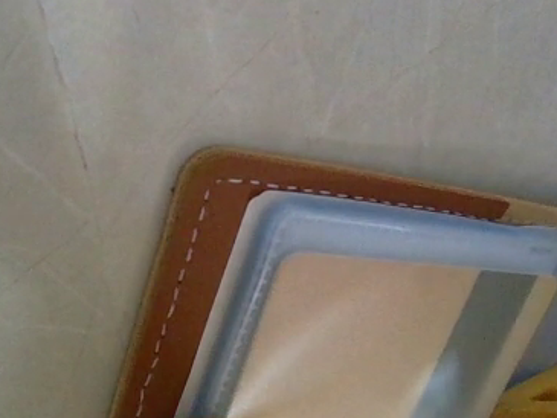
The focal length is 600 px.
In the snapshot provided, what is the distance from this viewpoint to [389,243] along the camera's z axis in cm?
8.9

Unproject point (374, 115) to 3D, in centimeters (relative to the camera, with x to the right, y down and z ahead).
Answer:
(1.3, -1.3, 8.9)

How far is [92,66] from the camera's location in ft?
0.204

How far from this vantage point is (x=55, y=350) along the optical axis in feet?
0.249

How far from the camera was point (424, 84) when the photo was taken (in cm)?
9.2

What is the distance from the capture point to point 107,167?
6.8 centimetres

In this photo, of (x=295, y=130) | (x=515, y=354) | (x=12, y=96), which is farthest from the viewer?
(x=515, y=354)

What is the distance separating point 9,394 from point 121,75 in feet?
0.146

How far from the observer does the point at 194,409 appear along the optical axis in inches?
3.41

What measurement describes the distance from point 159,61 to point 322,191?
2.9 centimetres

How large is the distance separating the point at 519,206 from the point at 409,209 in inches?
1.12

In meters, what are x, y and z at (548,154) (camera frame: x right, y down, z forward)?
(0.050, -0.010, 0.119)

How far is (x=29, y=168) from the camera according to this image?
63mm

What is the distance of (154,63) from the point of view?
0.066m

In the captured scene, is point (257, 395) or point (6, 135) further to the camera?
point (257, 395)

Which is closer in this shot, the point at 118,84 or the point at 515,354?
the point at 118,84

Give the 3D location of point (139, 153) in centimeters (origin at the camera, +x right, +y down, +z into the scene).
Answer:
(-1.7, -0.7, 7.0)

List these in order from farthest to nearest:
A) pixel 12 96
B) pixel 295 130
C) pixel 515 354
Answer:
pixel 515 354, pixel 295 130, pixel 12 96

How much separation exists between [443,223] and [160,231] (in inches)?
1.68

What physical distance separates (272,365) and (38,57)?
0.055 m

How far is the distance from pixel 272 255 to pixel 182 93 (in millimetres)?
25

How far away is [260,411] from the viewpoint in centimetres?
9.2

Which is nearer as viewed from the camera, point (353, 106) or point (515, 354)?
point (353, 106)
